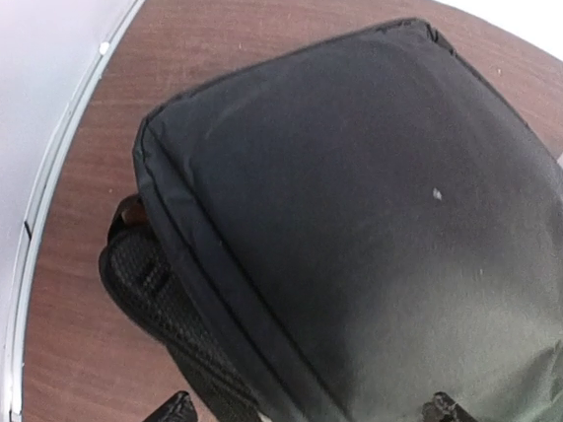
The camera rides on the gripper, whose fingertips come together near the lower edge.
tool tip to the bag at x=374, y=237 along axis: 82mm.
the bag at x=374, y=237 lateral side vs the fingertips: Right.
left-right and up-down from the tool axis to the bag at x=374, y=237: Right: 30mm and up: 24mm.
